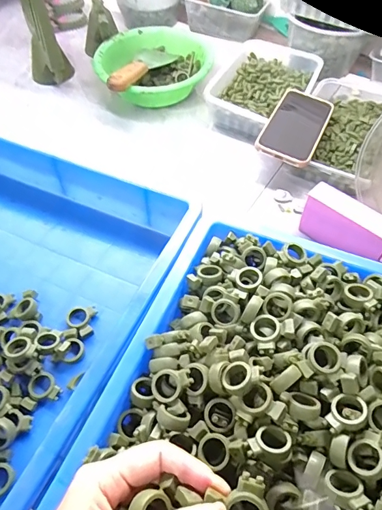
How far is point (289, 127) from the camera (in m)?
0.580
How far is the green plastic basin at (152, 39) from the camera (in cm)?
71.2
